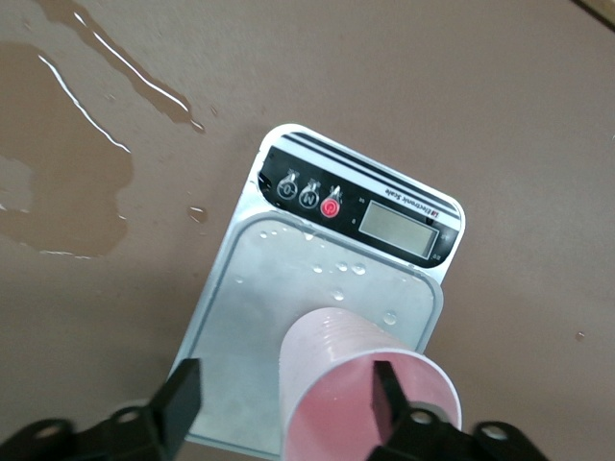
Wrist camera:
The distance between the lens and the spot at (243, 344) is 0.219 m.
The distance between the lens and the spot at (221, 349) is 0.217 m.
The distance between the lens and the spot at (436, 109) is 0.258 m.
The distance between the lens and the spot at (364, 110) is 0.248 m.
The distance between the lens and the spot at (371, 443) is 0.182 m.
